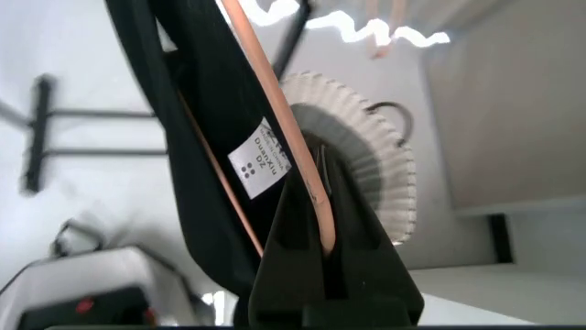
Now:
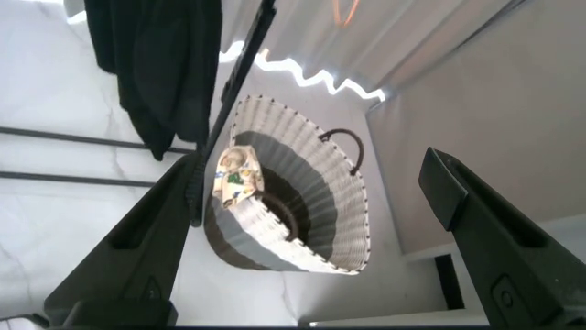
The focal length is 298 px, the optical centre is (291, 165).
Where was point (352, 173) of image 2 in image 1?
[398, 145]
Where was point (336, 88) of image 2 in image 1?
[390, 38]
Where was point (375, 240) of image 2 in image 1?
[424, 197]
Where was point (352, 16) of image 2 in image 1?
out of view
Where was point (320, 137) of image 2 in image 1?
[367, 109]
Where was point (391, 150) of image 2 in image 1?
[447, 104]
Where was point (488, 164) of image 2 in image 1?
[559, 123]
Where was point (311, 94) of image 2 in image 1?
[361, 46]
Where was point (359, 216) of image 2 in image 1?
[402, 188]
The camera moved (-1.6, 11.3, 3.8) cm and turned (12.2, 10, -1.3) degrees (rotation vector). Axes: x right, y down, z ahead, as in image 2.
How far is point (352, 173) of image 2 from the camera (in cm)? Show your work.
Match in image 1: (398, 145)
Lens distortion: small
Without the rotation = (398, 145) rotated by (-12.2, -10, 1.3) degrees = (342, 210)
Disparity in y = 210 − 173 = 37 px
Pixels from centre = 210 − 165 = 45 px
Depth = (focal length × move down − pixels from centre × move ahead) ÷ disparity = (298 × 11.3 − 45 × 3.8) ÷ 37 = (3367.4 − 171) ÷ 37 = 3196.4 ÷ 37 = 86.4 cm
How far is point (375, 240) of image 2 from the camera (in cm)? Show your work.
Match in image 1: (424, 197)
Lens distortion: small
Without the rotation = (424, 197) rotated by (-12.2, -10, 1.3) degrees = (369, 262)
Disparity in y = 262 − 240 = 22 px
Pixels from centre = 262 − 165 = 97 px
Depth = (focal length × move down − pixels from centre × move ahead) ÷ disparity = (298 × 11.3 − 97 × 3.8) ÷ 22 = (3367.4 − 368.6) ÷ 22 = 2998.8 ÷ 22 = 136.3 cm
